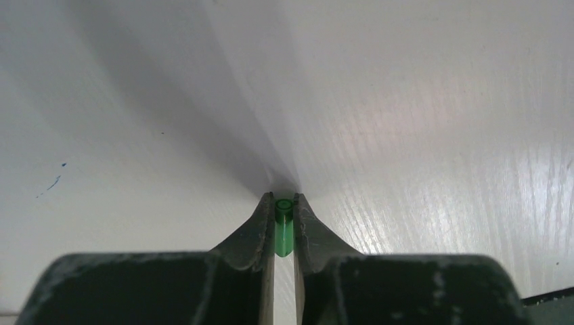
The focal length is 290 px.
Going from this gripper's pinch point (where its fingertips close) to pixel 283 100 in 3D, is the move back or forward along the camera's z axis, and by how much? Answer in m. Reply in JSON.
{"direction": "back", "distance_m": 0.024}

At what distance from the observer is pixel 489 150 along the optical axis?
5.44 inches

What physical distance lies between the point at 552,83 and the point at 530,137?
0.025m

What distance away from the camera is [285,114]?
5.08 inches

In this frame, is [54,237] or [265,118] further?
[54,237]

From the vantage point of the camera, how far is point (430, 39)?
0.114 m

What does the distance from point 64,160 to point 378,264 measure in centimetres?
15.9

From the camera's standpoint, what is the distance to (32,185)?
14.6 cm

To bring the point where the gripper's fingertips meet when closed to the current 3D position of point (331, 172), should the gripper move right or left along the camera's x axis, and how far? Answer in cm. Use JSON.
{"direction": "right", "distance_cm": 2.3}

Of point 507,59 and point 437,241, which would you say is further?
point 437,241

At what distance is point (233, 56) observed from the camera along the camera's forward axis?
117mm

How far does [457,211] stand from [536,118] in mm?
57

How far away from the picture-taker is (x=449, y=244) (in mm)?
167

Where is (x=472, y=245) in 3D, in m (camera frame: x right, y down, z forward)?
(0.107, 0.048, 0.168)

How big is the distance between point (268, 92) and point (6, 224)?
16.3 centimetres

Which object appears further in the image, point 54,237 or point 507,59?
point 54,237

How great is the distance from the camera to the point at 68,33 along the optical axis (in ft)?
0.369

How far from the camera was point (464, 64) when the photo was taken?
0.119 meters

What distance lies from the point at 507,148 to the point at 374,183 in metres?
0.064

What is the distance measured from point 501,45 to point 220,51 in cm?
11.3

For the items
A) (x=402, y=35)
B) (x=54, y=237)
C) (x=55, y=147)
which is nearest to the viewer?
(x=402, y=35)

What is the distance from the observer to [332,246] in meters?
0.080

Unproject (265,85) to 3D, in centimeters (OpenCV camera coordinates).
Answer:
(-1.0, -3.3, 12.3)

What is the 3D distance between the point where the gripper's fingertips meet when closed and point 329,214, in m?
0.026

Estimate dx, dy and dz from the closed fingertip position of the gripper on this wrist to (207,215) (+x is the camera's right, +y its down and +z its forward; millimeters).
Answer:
(-42, 10, 7)

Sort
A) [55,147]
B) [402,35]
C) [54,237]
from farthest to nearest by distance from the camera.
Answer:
[54,237] > [55,147] > [402,35]

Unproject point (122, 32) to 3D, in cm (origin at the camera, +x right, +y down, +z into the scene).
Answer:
(-6.5, -5.1, 11.2)
